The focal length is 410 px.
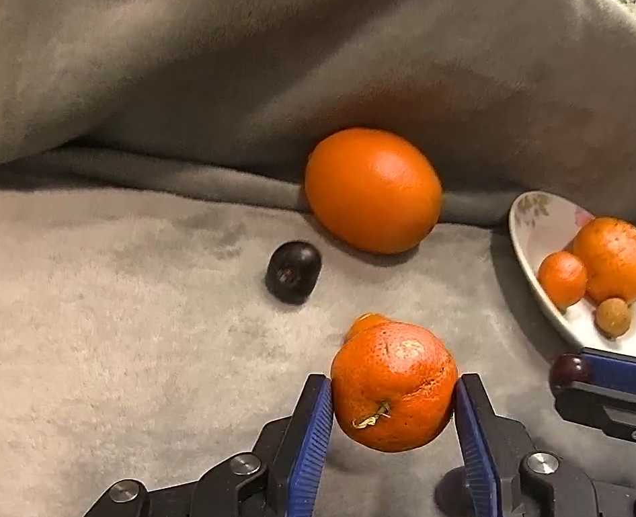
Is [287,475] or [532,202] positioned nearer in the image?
[287,475]

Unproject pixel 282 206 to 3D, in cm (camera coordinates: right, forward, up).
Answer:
(-2.1, 23.5, 2.9)

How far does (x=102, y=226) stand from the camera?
184 mm

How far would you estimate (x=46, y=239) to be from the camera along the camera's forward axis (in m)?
0.17

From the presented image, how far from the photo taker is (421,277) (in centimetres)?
22.9

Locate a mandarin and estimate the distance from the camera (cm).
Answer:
[392,386], 10.7 cm

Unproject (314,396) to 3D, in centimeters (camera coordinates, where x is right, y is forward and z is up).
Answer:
(-0.2, 10.6, -3.7)

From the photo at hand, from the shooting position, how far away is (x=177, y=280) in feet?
0.59

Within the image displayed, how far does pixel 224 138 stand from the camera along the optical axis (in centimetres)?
21.0

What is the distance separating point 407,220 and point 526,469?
0.15 meters

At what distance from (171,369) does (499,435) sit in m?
0.12

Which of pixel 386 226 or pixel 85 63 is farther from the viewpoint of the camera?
pixel 386 226

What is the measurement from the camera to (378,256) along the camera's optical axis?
0.23 m

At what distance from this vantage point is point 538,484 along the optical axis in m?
0.06

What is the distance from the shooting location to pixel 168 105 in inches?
7.26

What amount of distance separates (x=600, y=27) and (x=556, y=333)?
0.20 meters

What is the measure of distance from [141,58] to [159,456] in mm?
153

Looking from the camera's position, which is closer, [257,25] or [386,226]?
[257,25]
